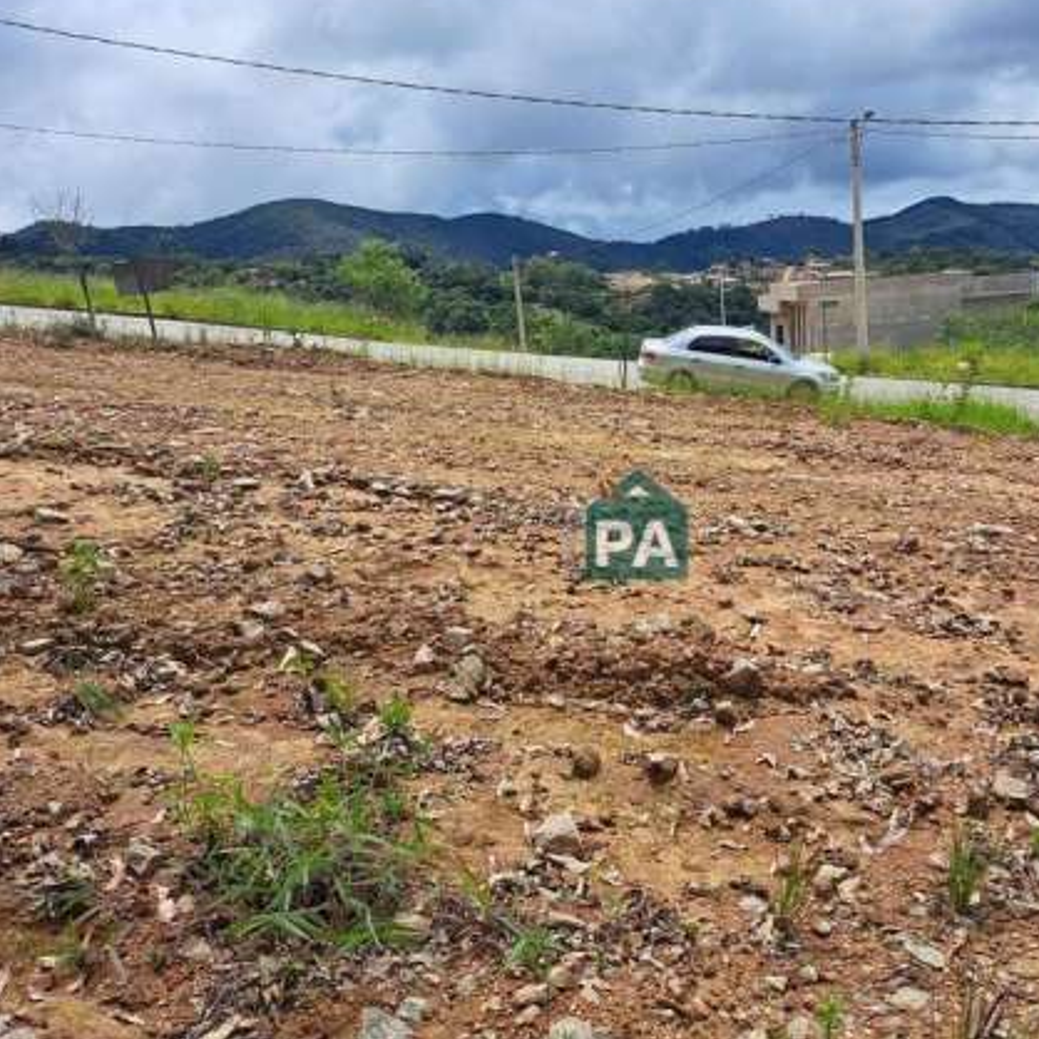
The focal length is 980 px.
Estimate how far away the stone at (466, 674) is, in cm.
325.8
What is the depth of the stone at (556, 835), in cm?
249.2
